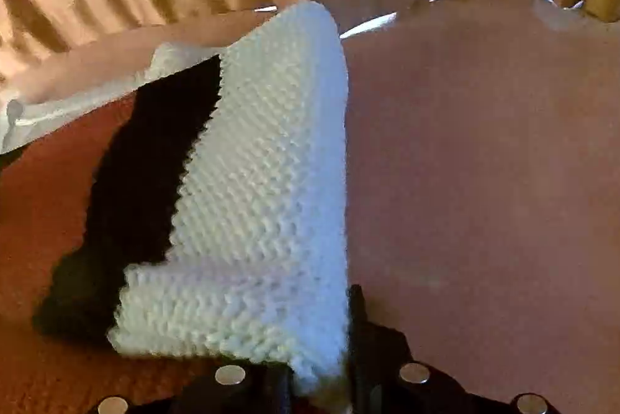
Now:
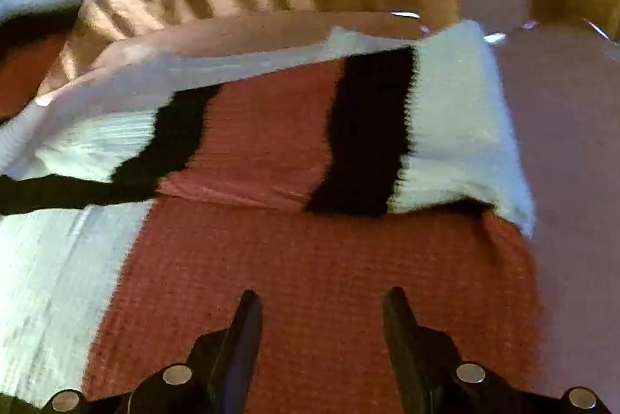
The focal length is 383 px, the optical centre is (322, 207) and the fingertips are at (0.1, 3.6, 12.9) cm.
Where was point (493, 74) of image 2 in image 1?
[321, 79]
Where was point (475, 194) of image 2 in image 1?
[220, 348]
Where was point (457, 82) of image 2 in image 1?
[257, 104]
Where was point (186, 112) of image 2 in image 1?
out of view
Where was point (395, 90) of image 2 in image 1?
[182, 129]
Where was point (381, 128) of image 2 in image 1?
[145, 199]
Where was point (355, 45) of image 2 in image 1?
[166, 66]
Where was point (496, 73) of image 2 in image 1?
[334, 75]
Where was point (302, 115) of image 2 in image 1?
[70, 183]
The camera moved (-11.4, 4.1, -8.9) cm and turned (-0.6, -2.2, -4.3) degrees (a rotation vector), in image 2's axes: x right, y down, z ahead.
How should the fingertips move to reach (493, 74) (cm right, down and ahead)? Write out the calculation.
In image 1: (321, 79)
Lens distortion: too large to triangulate
Estimated depth ≈ 24.4 cm
Right of the camera ≈ 12.3 cm
Down from the camera ≈ -9.5 cm
From the fingertips = (right, down, depth) - fingertips = (12.3, -9.5, 24.4) - (0.1, 3.6, 12.9) = (12.2, -13.1, 11.5) cm
Would the fingertips close on that exact spot? no
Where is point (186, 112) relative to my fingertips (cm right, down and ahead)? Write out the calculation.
In image 1: out of view, so can't triangulate
Estimated depth ≈ 29.7 cm
Right of the camera ≈ -11.3 cm
Down from the camera ≈ -7.9 cm
From the fingertips = (right, down, depth) - fingertips = (-11.3, -7.9, 29.7) - (0.1, 3.6, 12.9) = (-11.4, -11.5, 16.8) cm
Would the fingertips close on that exact spot? no
